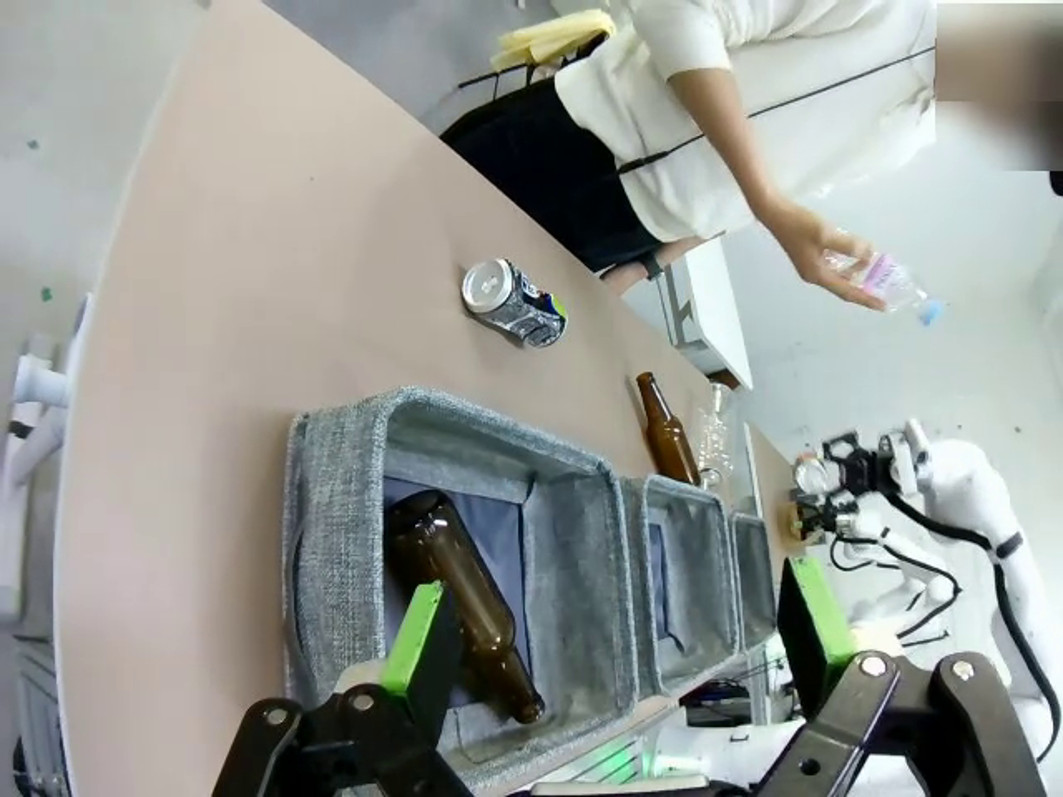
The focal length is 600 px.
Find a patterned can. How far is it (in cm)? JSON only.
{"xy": [500, 294], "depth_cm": 50.2}
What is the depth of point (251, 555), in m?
0.29
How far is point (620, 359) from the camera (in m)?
0.86
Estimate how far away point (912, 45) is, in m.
0.56
